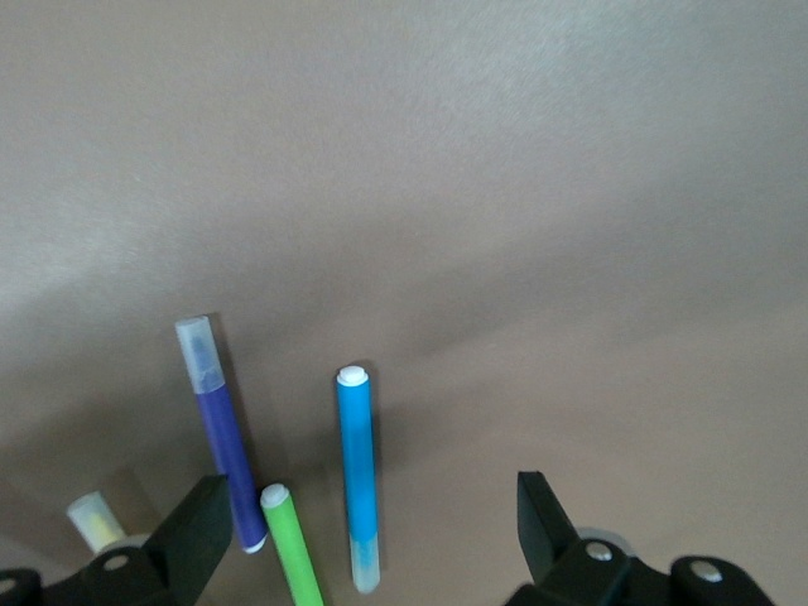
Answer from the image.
Query: In this picture, the blue marker at (195,333) is left of the gripper or right?
Result: left
Query: Along the gripper's pointing direction, how far is the fingertip plane from the blue marker at (195,333) (mm)? Number only.
Result: 75
